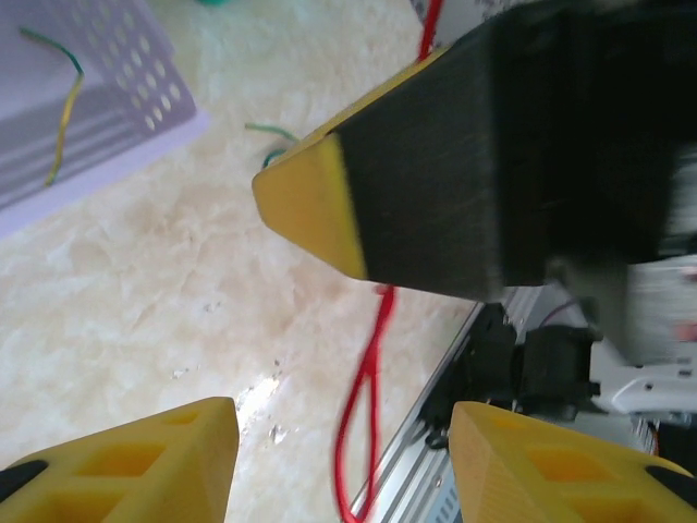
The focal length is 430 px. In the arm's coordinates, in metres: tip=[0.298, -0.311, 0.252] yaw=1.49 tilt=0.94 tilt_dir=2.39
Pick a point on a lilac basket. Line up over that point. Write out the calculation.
Lilac basket: at (134, 111)
Where the gripper would land: (103, 383)
Gap right in the picture ~ -0.008 m (measured in the arm's xy plane; from this camera angle, the point appears right of the landing spot)
Gap up in the picture ~ 0.179 m
Picture right, in the arm's axes = (cos(yaw), sin(yaw)) = (cos(1.49), sin(1.49)) = (0.081, 0.997)
Picture up, in the arm's axes = (-sin(yaw), cos(yaw)) = (-0.997, 0.081)
Move = gap right * picture right + gap up * picture up = -0.008 * (0.081, 0.997) + 0.179 * (-0.997, 0.081) = (-0.179, 0.007) m
Target = tip + move = (0.298, -0.311) + (-0.179, 0.007) = (0.119, -0.304) m
Length of the move = sqrt((-0.179)**2 + 0.007**2) = 0.179 m
Lined up already (within 0.02 m)? 0.179 >= 0.02, so no
